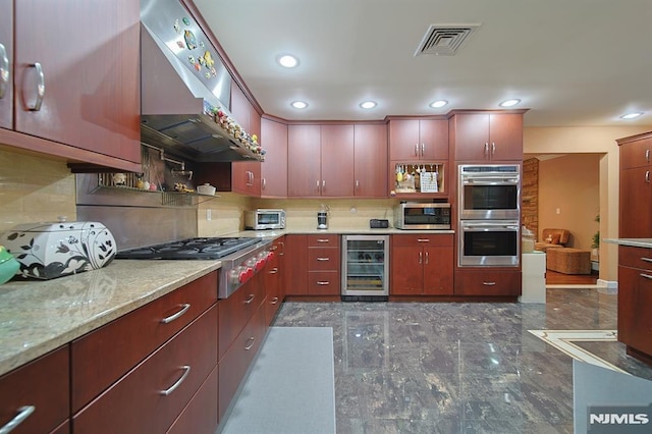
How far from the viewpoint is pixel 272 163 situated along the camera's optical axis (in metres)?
3.66

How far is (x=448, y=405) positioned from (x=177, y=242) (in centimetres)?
207

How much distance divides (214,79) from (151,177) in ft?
2.66

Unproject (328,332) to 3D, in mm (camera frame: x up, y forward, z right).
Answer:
(-1094, 2592, 24)

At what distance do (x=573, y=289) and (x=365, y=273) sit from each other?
3226 mm

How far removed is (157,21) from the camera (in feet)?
4.48

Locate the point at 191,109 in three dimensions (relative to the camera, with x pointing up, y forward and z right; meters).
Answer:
(0.51, 1.31, -0.64)

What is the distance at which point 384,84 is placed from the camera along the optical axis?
2.72 m

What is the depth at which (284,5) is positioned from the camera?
1.69 meters

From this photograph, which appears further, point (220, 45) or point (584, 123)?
point (584, 123)

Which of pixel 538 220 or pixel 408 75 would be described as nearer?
pixel 408 75

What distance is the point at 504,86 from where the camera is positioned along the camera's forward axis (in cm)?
278

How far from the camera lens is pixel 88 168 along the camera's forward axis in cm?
127

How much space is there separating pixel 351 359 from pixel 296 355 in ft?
1.44

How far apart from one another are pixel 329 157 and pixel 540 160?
5.95 m

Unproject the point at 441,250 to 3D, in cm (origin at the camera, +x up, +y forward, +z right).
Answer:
(-42, 346, 146)

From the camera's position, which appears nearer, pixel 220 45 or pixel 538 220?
pixel 220 45

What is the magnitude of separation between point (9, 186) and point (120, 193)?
0.54m

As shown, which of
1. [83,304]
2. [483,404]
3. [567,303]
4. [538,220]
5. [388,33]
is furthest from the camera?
[538,220]

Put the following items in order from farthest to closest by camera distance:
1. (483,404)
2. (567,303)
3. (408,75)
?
(567,303) → (408,75) → (483,404)

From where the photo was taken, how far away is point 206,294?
3.98ft

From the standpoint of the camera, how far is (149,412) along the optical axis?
828mm

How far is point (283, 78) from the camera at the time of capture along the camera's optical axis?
2.59 m
